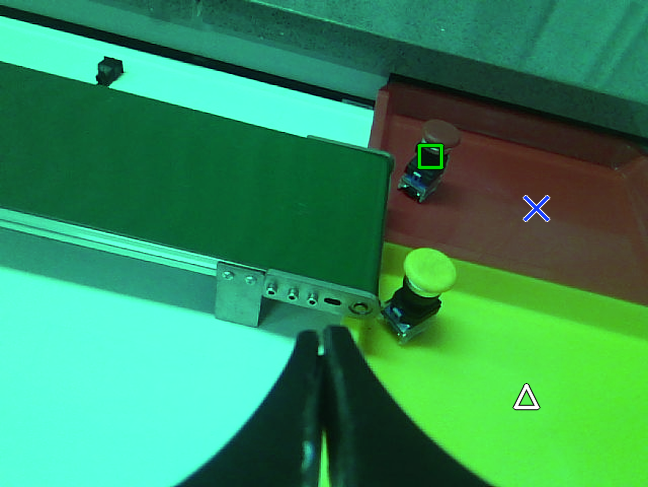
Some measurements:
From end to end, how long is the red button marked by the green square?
It measures roughly 0.080 m.
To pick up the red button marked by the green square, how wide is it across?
That'd be about 0.034 m.
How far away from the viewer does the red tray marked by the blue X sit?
Around 0.528 m.
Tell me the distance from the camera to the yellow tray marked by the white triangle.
Around 0.380 m.
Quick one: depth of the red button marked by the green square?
The depth is 0.468 m.
